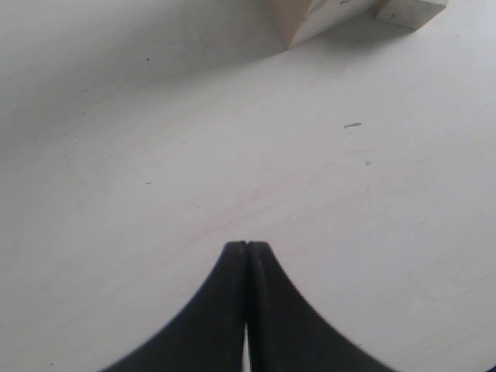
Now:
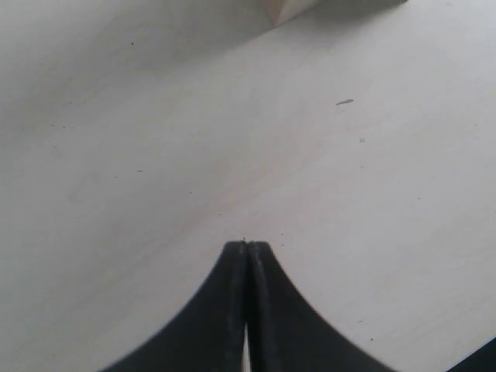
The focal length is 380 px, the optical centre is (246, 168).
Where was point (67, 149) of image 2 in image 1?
[77, 158]
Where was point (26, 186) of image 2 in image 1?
[34, 192]
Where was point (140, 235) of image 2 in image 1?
[144, 246]
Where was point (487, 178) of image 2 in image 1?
[489, 207]
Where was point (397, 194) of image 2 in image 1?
[401, 219]
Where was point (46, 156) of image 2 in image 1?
[56, 164]
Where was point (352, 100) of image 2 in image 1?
[359, 123]
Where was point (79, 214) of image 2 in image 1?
[85, 223]
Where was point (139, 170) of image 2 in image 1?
[147, 182]
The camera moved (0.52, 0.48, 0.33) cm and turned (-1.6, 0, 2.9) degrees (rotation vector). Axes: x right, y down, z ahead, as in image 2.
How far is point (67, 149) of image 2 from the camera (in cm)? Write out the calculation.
In image 1: (77, 158)
Lens distortion: small
Without the rotation = (77, 158) rotated by (1.6, 0, -2.9) degrees = (76, 156)
Shift in x = 76 − 67 = 9 px, too small to triangulate
Depth ≈ 27.9 cm
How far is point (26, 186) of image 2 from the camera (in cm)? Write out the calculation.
In image 1: (34, 192)
Lens distortion: small
Without the rotation = (34, 192) rotated by (1.6, 0, -2.9) degrees = (36, 192)
Shift in x = 36 − 26 = 10 px
Pixels from centre = 36 − 246 = -210 px
Depth = (focal length × move right − pixels from centre × move ahead) ÷ shift = (380 × 0.52 − (-210) × 0.33) ÷ 10 = (197.6 − (-69.3)) ÷ 10 = 266.9 ÷ 10 = 26.7 cm
